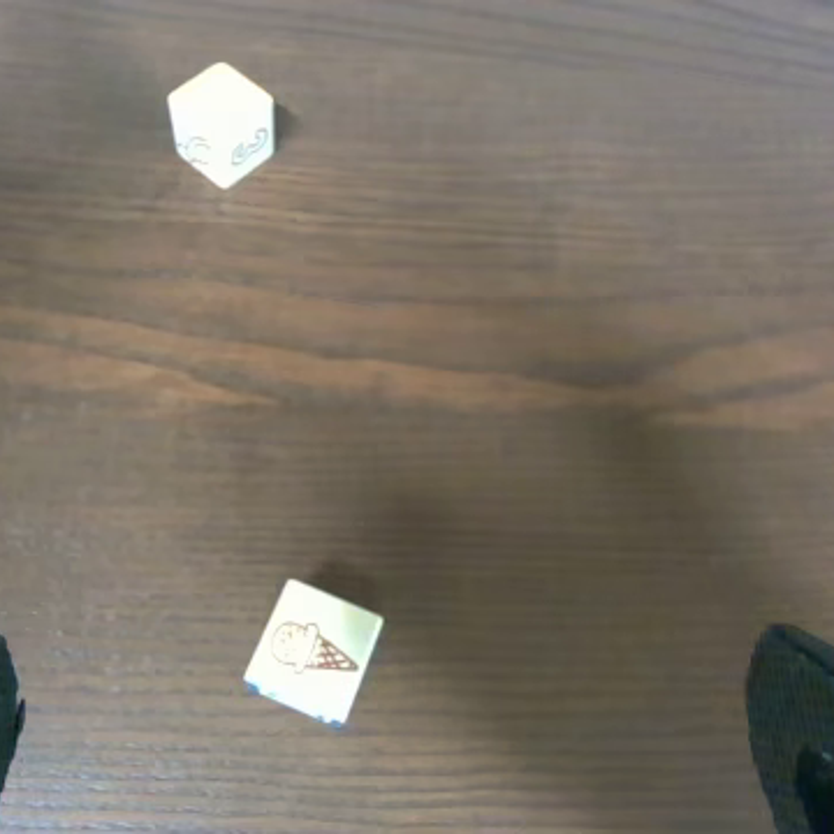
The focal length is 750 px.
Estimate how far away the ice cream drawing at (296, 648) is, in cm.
20.1
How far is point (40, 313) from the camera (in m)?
0.28
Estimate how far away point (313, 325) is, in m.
0.29
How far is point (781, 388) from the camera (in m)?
0.30
